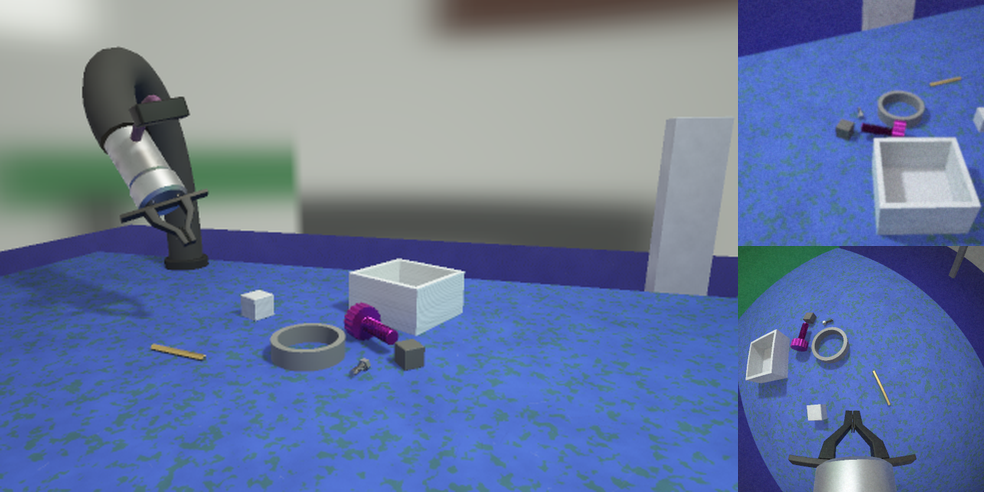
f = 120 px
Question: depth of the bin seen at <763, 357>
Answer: 0.338 m.

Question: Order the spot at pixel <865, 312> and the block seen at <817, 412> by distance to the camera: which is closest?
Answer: The block seen at <817, 412>.

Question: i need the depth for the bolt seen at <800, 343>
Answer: 0.284 m.

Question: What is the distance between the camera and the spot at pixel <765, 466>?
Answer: 0.860 m.

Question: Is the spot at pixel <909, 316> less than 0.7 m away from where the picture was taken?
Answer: Yes.

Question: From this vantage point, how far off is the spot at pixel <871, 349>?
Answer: 0.303 m.

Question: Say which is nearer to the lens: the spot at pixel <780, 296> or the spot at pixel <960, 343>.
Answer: The spot at pixel <960, 343>.

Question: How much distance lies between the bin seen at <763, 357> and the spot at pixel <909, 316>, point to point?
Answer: 0.482 m.

